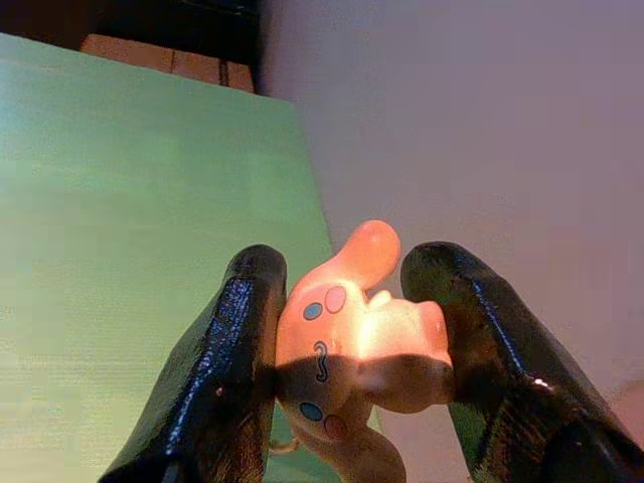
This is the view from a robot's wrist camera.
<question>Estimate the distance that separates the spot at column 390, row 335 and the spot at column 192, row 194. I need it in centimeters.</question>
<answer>Somewhere around 33.7 cm.</answer>
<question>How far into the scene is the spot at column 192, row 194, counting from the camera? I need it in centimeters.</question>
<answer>Its depth is about 37.9 cm.</answer>
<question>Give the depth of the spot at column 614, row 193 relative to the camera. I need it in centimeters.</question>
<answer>It's 13.7 cm away.</answer>
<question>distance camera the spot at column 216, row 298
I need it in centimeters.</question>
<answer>7.3 cm from the camera.</answer>
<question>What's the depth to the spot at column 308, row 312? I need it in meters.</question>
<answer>Roughly 0.082 m.</answer>
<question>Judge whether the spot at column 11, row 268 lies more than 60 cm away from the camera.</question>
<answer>Nope</answer>
